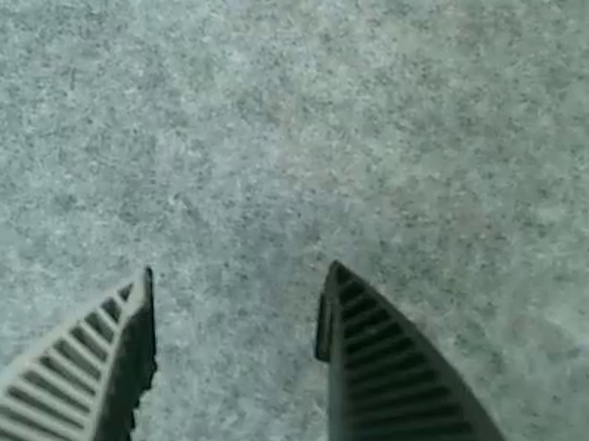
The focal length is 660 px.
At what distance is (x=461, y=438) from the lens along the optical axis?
0.088 m

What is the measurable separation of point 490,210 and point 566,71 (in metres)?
0.045

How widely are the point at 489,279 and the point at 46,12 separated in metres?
0.141

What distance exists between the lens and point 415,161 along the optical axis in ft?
0.615

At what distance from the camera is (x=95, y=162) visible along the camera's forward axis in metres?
0.175

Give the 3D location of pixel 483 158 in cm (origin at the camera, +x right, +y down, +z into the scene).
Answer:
(5.2, -1.7, 19.1)

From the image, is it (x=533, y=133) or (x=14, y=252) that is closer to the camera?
(x=14, y=252)

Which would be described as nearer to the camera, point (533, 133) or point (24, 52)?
point (24, 52)

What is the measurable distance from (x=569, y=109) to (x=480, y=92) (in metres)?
0.026

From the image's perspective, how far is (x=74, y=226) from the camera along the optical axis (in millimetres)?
175

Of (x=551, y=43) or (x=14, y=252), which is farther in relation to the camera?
(x=551, y=43)

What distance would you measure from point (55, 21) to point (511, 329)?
0.150m

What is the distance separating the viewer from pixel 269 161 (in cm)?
18.1

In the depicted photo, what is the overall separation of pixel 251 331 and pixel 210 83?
69 millimetres

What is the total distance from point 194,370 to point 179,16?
9.6 cm

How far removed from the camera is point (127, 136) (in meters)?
0.177

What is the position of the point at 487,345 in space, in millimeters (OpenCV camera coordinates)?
(52, 34, 190)

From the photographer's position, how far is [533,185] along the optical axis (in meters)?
0.193

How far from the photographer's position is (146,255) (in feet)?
0.582

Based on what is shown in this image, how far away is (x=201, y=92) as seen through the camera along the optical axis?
0.180m

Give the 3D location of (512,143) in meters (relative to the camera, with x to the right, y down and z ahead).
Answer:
(0.060, -0.021, 0.192)
